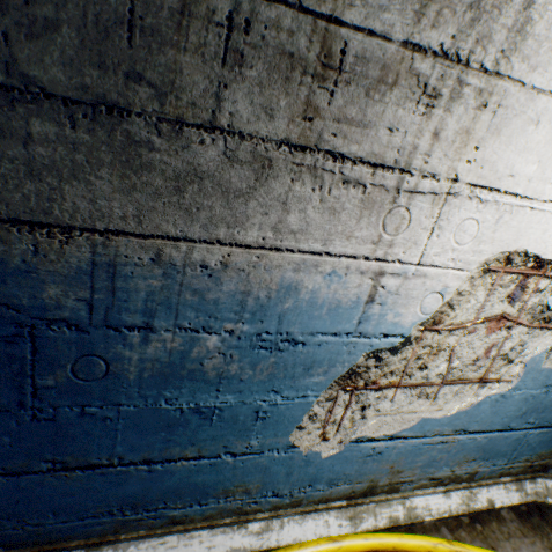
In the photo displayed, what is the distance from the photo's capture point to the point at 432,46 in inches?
40.8

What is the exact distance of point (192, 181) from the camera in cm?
104

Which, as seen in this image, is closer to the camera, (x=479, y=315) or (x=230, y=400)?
(x=230, y=400)

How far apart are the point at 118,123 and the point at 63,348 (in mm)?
729

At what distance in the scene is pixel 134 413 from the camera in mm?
1388

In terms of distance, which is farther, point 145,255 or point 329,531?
point 329,531

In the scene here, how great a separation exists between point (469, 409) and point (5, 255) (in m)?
2.19

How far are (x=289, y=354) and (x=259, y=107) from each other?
915 millimetres

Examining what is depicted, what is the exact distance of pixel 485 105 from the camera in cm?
119

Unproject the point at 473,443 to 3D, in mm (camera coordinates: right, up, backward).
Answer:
(1134, -957, -2235)

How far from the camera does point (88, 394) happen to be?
129 cm

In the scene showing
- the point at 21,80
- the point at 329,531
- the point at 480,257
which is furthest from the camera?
the point at 329,531

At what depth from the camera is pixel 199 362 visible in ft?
4.47

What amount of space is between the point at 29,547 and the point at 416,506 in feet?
6.49

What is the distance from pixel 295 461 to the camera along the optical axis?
5.96ft

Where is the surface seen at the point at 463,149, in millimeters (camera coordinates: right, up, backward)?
(635, 432, -1255)

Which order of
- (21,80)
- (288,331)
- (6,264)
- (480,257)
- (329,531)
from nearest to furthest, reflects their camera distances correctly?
(21,80) → (6,264) → (288,331) → (480,257) → (329,531)

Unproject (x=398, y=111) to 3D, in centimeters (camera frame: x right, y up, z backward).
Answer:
(37, 51, -112)

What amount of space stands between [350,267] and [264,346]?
435 millimetres

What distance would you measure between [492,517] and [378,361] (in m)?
1.67

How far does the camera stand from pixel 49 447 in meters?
1.35

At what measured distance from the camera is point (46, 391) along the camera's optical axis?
4.04ft

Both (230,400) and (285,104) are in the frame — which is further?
(230,400)
